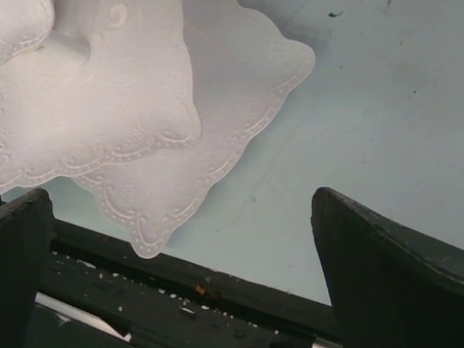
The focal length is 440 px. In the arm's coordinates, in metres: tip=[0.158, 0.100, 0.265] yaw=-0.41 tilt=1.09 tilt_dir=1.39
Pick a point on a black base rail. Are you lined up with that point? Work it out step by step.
Black base rail: pixel (174, 290)
Going straight down, the gripper lands at: (307, 204)
Gap right in the image ≈ -0.130 m
Gap up in the image ≈ -0.079 m
Image right, in the arm's axes = (cos(yaw), sin(yaw)) = (cos(-0.41), sin(-0.41)) = (0.917, -0.399)
Image up, in the arm's axes = (-sin(yaw), cos(yaw)) = (0.399, 0.917)
Move = gap right × image right + gap up × image up = -0.130 × (0.917, -0.399) + (-0.079) × (0.399, 0.917) = (-0.151, -0.021) m
New position = tip + move = (0.158, 0.100) + (-0.151, -0.021) = (0.007, 0.079) m
Distance to move = √((-0.151)² + (-0.021)²) = 0.152 m
Lined up (within 0.02 m)? 0.152 ≥ 0.02, so no
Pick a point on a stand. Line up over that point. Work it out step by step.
Stand: pixel (51, 69)
Going straight down, the gripper lands at: (307, 204)
Gap right in the image ≈ -0.171 m
Gap up in the image ≈ 0.108 m
Image right, in the arm's axes = (cos(yaw), sin(yaw)) = (cos(-0.41), sin(-0.41)) = (0.917, -0.399)
Image up, in the arm's axes = (-sin(yaw), cos(yaw)) = (0.399, 0.917)
Move = gap right × image right + gap up × image up = -0.171 × (0.917, -0.399) + 0.108 × (0.399, 0.917) = (-0.114, 0.167) m
New position = tip + move = (0.158, 0.100) + (-0.114, 0.167) = (0.044, 0.267) m
Distance to move = √((-0.114)² + 0.167²) = 0.202 m
Already lined up (within 0.02 m)? 0.202 ≥ 0.02, so no
